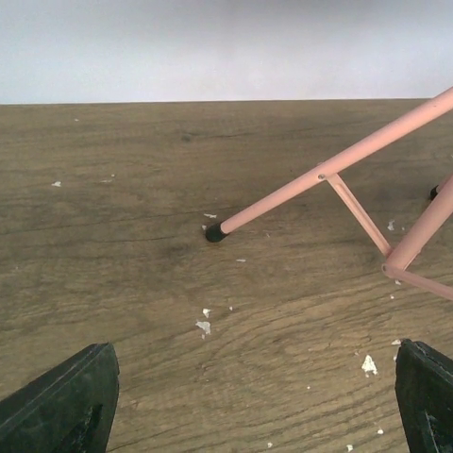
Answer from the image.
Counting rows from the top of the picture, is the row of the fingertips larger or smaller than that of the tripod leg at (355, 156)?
The row number is larger for the fingertips.
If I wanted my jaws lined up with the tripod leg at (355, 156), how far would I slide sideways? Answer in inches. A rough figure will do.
I'd say 3 inches right.
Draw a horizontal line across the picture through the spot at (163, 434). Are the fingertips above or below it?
In the picture, the fingertips are above the spot at (163, 434).
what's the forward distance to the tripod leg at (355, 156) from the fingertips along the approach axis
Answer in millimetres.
217 millimetres ahead.
